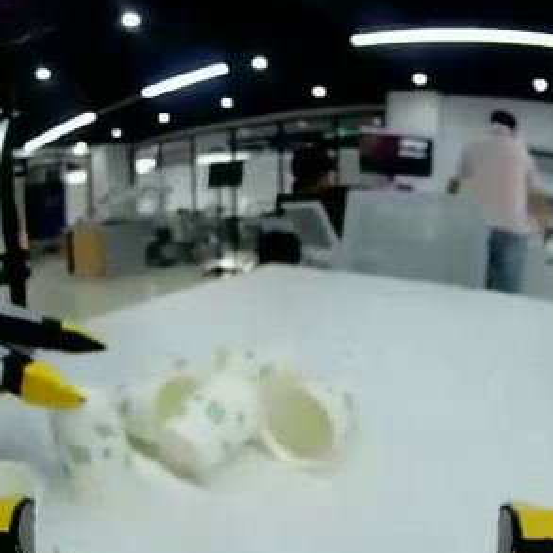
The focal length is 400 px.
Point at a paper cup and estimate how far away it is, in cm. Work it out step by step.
Location: (217, 419)
Edges: (167, 465), (256, 386)
Apparent size = √((256 - 167)² + (465 - 386)²) = 119 px
True size ≈ 10.2 cm
Distance = focal length × true size / apparent size = 400 × 10.2 / 119 = 34.3 cm
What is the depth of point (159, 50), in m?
3.50
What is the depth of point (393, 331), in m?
0.67
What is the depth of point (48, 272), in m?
5.58
